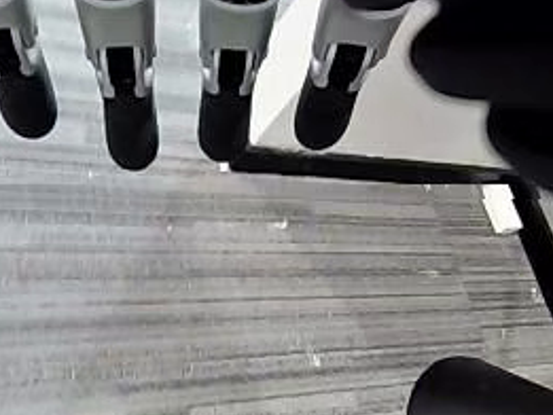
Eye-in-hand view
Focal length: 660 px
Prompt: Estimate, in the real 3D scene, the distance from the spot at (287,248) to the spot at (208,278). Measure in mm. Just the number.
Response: 125

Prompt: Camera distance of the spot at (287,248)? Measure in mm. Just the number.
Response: 820

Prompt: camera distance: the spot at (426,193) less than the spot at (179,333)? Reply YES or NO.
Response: NO

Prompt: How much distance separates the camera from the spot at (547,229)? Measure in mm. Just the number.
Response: 1083

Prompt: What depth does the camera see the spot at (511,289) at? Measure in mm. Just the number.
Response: 1027

